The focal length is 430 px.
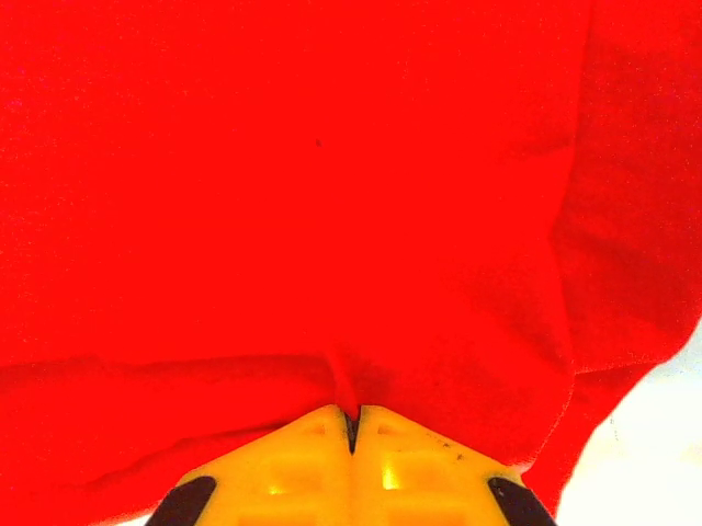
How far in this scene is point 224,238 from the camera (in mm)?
113

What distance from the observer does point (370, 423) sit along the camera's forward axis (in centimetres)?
8.1

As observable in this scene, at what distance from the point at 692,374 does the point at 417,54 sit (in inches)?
4.43

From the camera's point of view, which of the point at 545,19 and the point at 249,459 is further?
the point at 545,19

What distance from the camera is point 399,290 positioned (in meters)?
0.11

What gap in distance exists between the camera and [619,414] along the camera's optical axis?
120mm

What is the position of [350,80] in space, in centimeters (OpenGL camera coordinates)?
(0.0, 4.6, -10.7)

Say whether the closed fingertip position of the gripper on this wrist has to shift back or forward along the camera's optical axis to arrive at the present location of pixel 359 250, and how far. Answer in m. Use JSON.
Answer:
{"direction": "forward", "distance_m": 0.019}

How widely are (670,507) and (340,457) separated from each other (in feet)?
0.37

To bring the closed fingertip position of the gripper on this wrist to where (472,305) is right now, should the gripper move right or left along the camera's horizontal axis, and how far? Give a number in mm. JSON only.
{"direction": "right", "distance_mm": 31}

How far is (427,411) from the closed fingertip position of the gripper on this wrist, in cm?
2.6

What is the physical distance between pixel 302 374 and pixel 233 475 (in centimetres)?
4.8

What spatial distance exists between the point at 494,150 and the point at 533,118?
0.01m

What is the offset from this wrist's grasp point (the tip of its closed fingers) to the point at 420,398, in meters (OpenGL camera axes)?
(0.017, 0.001, -0.018)

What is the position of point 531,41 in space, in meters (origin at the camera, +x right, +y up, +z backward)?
(0.044, 0.055, -0.104)

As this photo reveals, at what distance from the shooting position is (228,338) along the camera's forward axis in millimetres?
113

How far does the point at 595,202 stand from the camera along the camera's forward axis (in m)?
0.11

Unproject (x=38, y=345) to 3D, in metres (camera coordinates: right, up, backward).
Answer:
(-0.081, -0.020, -0.111)

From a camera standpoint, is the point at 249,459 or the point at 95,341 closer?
the point at 249,459

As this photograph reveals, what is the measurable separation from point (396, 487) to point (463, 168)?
76 mm

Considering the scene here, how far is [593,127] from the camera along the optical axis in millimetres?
108

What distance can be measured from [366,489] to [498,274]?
0.07 metres

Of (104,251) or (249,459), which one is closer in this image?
(249,459)

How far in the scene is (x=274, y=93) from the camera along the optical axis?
0.351ft

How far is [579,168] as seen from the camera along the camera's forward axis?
109 millimetres
